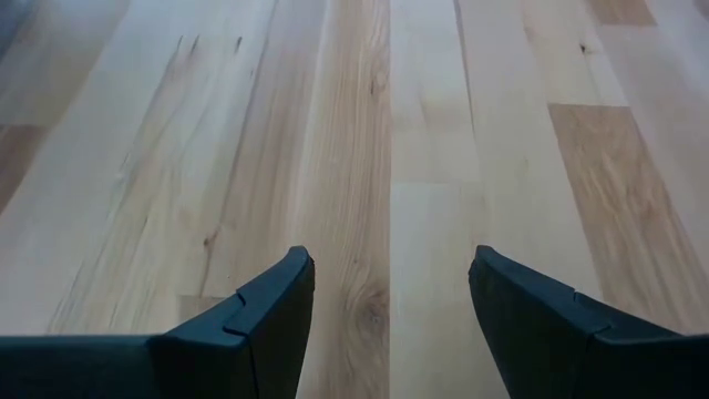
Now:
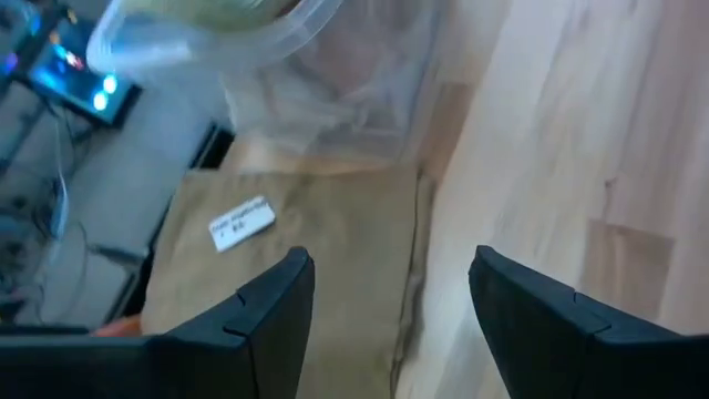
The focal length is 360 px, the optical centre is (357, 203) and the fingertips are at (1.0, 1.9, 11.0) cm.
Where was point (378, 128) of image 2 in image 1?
out of view
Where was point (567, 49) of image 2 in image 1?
[171, 84]
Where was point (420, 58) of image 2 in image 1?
out of view
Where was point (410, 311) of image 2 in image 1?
out of view
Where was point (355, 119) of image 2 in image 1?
out of view
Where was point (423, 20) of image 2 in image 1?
out of view
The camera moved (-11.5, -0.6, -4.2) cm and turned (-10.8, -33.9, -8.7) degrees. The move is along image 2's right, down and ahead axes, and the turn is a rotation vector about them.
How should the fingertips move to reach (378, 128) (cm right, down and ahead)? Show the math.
Same point in image 1: out of view, so can't triangulate
Estimated depth ≈ 26.3 cm
Right of the camera = (x - centre x) × depth / focal length = (378 - 357) × 26.3 / 360 = 1.5 cm
Down from the camera = (y - centre y) × depth / focal length = (128 - 203) × 26.3 / 360 = -5.5 cm
Offset = (right, down, depth) - fingertips = (1.5, -5.5, 26.3) - (1.0, 1.9, 11.0) = (0.5, -7.4, 15.3) cm
Between the fingers? no
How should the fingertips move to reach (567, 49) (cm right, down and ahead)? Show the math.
Same point in image 1: (171, 84)
Lens distortion: small
Without the rotation = (171, 84) rotated by (10.8, 33.9, 8.7) degrees = (418, 7)
Disparity in x = 418 - 567 = -149 px
Pixels from centre = 418 - 357 = 61 px
Depth = (focal length × move right - pixels from centre × move ahead) / disparity = (360 × (-11.5) - 61 × (-4.2)) / (-149) = (-4140 - (-256.2)) / (-149) = -3883.8 / (-149) = 26.1 cm
Right of the camera ≈ 15.5 cm
Down from the camera ≈ -11.3 cm
Offset = (right, down, depth) - fingertips = (15.5, -11.3, 26.1) - (1.0, 1.9, 11.0) = (14.5, -13.2, 15.1) cm
Between the fingers? no
